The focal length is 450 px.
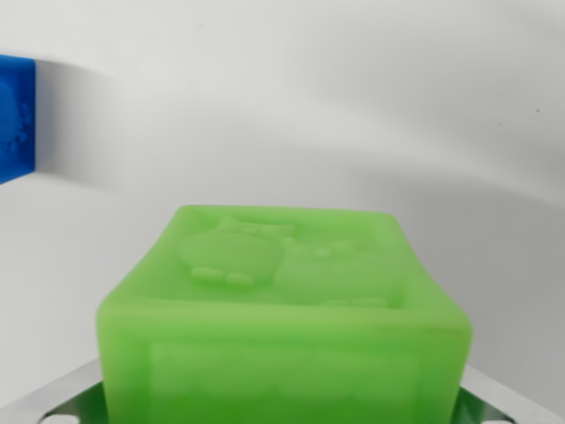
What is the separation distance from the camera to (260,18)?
0.201 m

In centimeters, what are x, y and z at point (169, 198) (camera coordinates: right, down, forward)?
(-6.0, -0.8, 22.4)

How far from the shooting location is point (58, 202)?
8.84 inches

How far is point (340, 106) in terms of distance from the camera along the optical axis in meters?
0.211

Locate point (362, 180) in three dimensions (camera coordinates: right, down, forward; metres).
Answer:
(0.036, -0.016, 0.221)

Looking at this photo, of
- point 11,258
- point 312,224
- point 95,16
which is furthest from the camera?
point 11,258

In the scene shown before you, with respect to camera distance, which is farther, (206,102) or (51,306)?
(51,306)

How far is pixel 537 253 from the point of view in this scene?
0.759 ft

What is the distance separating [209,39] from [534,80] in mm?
150

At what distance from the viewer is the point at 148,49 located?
20.5 centimetres

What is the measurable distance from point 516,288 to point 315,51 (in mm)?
159

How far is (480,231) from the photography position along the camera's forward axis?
0.749 feet

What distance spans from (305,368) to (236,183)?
158 millimetres

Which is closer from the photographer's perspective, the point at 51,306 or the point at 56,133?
the point at 56,133

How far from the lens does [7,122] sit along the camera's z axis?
0.193 meters

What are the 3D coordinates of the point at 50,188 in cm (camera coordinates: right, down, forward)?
(-11.8, -1.2, 22.2)

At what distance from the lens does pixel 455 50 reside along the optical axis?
0.205 m

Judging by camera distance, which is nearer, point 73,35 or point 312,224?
point 312,224

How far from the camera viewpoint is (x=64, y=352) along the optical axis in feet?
0.814

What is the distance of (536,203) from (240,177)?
148 millimetres

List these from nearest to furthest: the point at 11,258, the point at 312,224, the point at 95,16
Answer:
the point at 312,224 < the point at 95,16 < the point at 11,258

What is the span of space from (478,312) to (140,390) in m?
0.211
